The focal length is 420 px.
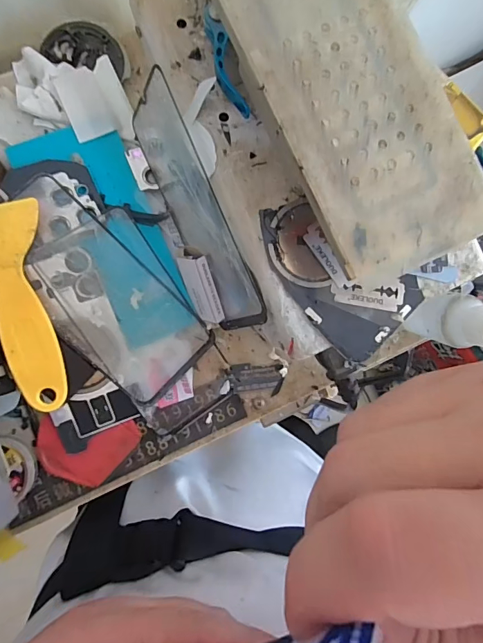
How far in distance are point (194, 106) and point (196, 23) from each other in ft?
0.165

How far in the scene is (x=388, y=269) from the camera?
0.622 feet

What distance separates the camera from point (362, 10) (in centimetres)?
18.7

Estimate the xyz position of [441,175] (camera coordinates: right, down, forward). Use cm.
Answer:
(9.6, -7.0, 19.0)

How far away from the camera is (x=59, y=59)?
0.996ft

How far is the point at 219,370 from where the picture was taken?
0.310m

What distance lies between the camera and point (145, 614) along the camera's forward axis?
0.164 m

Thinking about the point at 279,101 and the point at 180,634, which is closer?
the point at 180,634

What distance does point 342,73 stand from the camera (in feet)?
0.615

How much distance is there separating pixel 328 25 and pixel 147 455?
0.947 feet

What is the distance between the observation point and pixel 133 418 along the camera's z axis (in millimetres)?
307

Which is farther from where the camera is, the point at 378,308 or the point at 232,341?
the point at 232,341

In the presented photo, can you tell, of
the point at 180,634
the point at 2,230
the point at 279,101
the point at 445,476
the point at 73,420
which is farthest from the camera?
the point at 73,420

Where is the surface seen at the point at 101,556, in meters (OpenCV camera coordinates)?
(-0.098, 0.165, 0.311)

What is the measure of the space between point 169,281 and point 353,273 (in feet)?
0.487

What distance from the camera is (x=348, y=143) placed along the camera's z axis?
0.188 meters

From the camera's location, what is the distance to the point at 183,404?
0.316m

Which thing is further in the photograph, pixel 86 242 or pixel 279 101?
pixel 86 242

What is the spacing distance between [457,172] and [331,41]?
0.281ft

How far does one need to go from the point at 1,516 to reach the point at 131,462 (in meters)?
0.090

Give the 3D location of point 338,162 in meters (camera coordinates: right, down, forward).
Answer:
(0.045, -0.074, 0.188)

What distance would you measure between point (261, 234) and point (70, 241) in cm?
13.3

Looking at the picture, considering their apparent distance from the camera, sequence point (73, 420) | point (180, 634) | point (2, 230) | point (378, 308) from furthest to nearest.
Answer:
point (73, 420) → point (2, 230) → point (378, 308) → point (180, 634)
